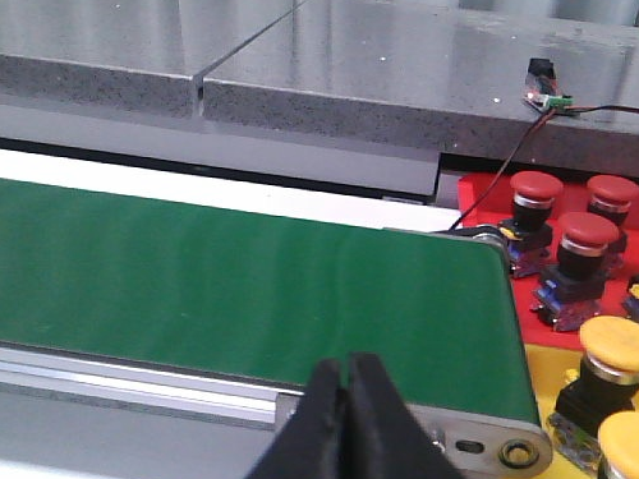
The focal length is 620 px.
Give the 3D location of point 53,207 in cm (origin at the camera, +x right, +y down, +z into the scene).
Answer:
(-16.0, -1.9, 38.8)

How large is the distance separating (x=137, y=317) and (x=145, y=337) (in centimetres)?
1.7

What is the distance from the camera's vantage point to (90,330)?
0.942ft

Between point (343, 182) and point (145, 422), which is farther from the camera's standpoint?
point (343, 182)

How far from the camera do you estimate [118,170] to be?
24.41 inches

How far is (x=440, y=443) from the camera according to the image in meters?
0.25

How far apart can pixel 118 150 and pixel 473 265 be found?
413mm

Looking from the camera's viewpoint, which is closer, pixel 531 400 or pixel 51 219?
pixel 531 400

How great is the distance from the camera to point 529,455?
253 mm

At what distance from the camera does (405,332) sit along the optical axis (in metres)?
0.30

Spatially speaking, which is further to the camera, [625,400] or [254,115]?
[254,115]

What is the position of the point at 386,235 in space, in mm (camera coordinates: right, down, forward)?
(41, -2, 380)

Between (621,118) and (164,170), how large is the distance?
0.43m

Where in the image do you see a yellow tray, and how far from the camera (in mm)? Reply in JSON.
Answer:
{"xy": [552, 359], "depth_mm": 358}

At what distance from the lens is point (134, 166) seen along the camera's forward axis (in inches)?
25.16

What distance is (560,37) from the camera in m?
0.89

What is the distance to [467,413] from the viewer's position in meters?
0.25

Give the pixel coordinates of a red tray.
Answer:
[474,189]

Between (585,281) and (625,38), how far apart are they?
691 mm

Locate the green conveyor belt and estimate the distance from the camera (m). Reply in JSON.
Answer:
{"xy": [192, 275], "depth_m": 0.332}

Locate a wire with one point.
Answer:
(536,128)
